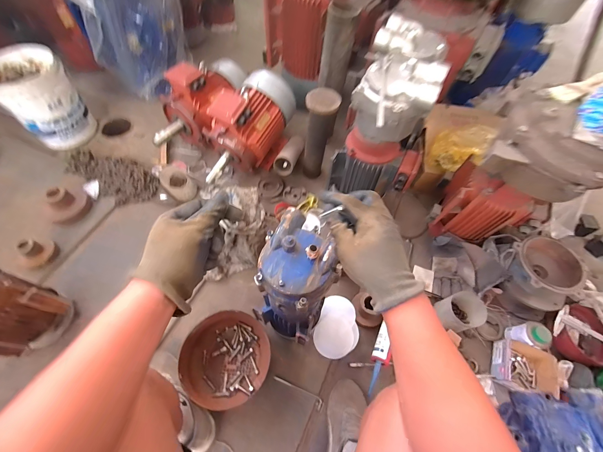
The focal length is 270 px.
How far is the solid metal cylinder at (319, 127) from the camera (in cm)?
112.4
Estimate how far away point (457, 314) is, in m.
0.869
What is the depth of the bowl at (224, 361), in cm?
83.4
